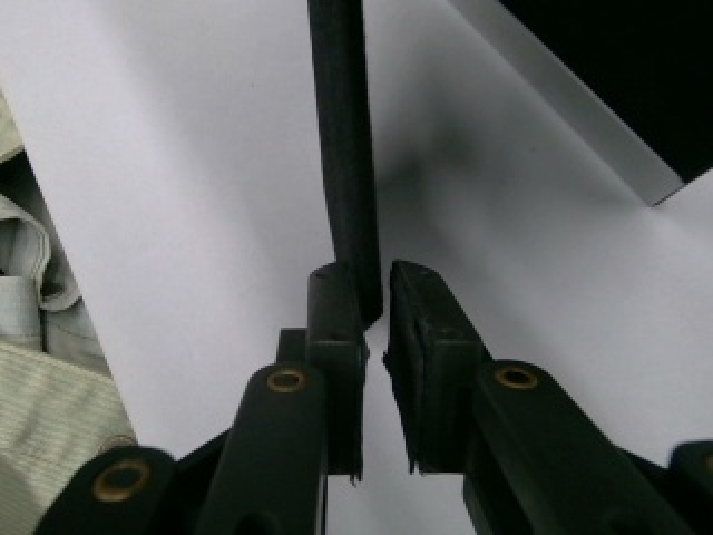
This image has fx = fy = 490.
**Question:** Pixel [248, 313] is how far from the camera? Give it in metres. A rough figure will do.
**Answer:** 0.16

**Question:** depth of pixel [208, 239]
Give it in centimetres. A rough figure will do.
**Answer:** 16

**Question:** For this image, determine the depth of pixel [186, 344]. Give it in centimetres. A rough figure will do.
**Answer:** 16

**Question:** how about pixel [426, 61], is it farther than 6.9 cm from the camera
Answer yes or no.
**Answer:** yes

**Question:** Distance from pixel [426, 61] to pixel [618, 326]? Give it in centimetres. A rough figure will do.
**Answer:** 10

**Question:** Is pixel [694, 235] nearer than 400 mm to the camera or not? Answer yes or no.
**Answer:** yes

